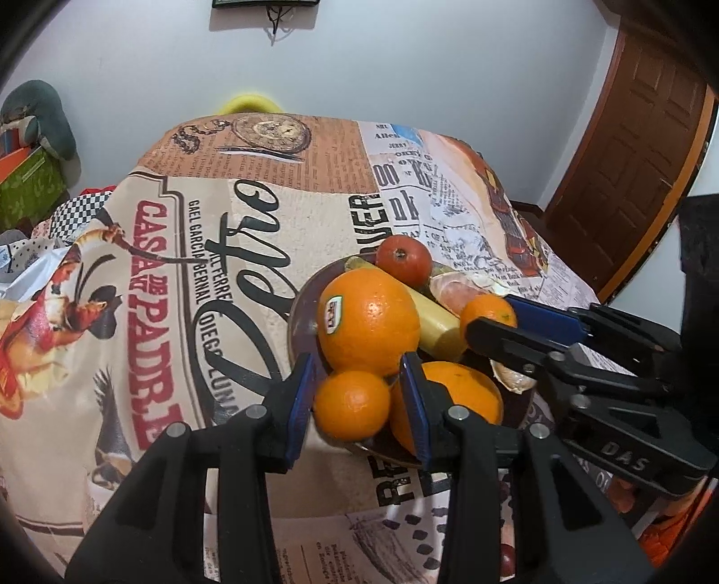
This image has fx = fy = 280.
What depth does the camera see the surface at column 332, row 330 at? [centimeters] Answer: 14.1 centimeters
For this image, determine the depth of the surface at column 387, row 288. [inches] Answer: 5.9 inches
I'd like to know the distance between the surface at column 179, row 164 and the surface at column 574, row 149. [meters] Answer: 2.298 meters
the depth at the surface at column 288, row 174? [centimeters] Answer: 33.1 centimeters
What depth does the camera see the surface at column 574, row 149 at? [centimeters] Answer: 137.7 centimeters
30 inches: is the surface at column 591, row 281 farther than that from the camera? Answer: yes
